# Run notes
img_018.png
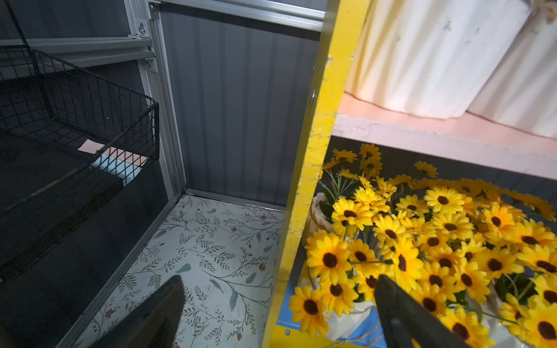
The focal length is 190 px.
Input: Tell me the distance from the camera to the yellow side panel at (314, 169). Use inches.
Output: 5.0 inches.
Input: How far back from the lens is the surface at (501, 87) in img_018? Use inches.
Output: 5.2 inches.
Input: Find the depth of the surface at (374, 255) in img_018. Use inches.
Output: 7.4 inches.
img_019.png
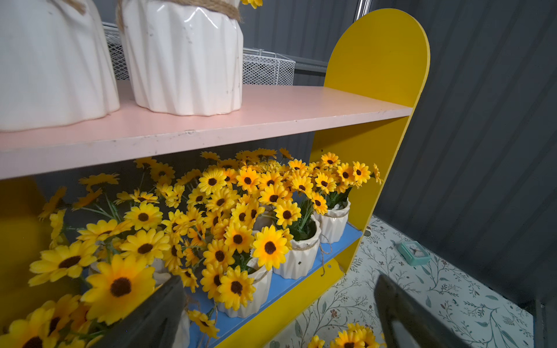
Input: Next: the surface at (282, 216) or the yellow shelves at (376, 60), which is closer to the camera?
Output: The surface at (282, 216).
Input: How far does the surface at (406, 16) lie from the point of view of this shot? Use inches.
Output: 12.1 inches.
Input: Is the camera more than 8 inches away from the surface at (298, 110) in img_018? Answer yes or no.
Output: Yes.
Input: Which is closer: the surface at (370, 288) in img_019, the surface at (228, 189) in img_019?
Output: The surface at (228, 189) in img_019.
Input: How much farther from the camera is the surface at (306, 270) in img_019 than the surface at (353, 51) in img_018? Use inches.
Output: 9.7 inches.
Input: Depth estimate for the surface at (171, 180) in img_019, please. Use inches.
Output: 14.0 inches.
